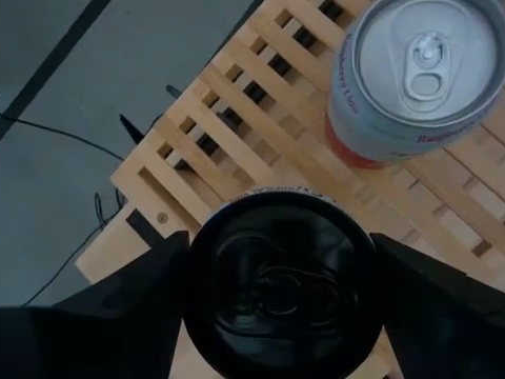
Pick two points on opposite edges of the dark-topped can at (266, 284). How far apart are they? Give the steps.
Actual size ~ 4.8 cm
Edge pixels: (193, 284), (375, 284)
Apparent size = 375 - 193 = 182 px
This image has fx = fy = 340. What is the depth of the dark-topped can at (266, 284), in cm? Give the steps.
Distance from the camera = focal length * actual size / apparent size = 340 * 4.8 / 182 = 9.0 cm
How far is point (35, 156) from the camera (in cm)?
142.9
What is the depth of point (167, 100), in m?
1.323
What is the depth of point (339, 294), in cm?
8.9
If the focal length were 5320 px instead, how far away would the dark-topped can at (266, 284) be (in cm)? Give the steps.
Distance from the camera = focal length * actual size / apparent size = 5320 * 4.8 / 182 = 140.3 cm
